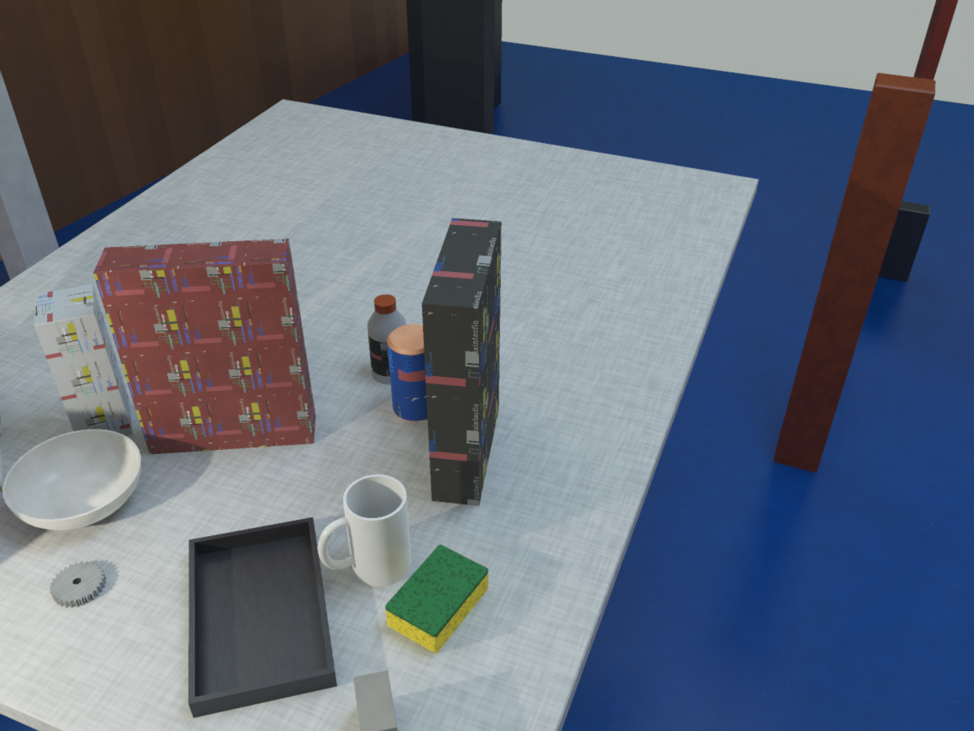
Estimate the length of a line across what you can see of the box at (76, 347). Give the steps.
Physical size ≈ 18.9 cm
Opposite edges: (59, 290), (102, 429)
Size in the image = √((102 - 59)² + (429 - 290)²) = 145 px
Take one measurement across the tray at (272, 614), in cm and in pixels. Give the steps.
Physical size ≈ 14.2 cm
Opposite edges: (188, 626), (325, 607)
Size in the image = √((325 - 188)² + (626 - 607)²) = 138 px
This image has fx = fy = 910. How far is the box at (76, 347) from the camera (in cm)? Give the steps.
Depth = focal length · physical size / size in the image = 910 · 18.9 / 145 = 118.6 cm
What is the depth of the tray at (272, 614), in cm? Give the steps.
Depth = focal length · physical size / size in the image = 910 · 14.2 / 138 = 93.6 cm
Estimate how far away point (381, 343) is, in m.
1.257
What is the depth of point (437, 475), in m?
1.092
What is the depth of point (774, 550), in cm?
228.4
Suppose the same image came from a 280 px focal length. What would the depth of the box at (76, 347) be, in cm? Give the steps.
Depth = focal length · physical size / size in the image = 280 · 18.9 / 145 = 36.5 cm
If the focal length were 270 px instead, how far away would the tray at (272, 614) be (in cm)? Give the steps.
Depth = focal length · physical size / size in the image = 270 · 14.2 / 138 = 27.8 cm
